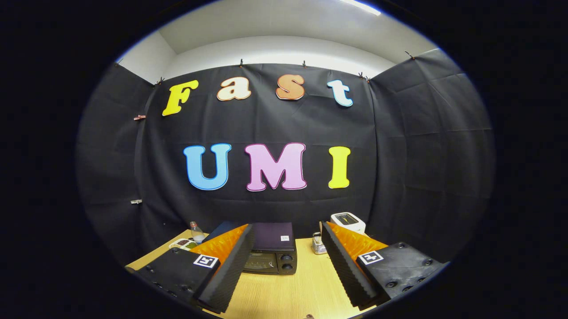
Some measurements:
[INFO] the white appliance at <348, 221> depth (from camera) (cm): 58.0
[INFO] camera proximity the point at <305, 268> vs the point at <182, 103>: point at <305, 268>
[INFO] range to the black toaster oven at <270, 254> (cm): 38.9
